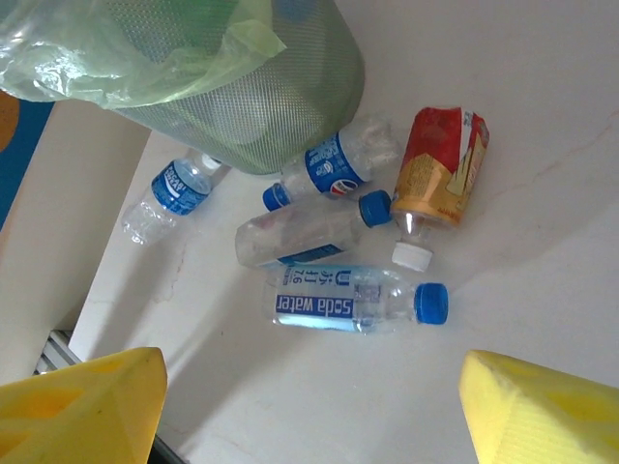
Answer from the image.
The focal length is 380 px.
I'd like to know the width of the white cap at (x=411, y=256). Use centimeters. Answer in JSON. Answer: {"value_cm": 1.9}
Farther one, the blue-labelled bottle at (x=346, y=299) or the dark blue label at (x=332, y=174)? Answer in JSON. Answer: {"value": "dark blue label"}
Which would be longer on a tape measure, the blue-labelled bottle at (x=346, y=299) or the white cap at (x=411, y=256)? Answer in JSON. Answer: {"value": "blue-labelled bottle"}
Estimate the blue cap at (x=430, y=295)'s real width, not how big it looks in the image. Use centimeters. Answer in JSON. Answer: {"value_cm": 2.7}
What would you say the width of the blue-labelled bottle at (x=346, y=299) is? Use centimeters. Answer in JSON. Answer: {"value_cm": 5.4}
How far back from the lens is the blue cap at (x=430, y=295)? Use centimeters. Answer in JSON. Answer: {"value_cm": 28.7}
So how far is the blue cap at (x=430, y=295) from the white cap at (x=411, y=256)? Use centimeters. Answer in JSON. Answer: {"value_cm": 3.5}
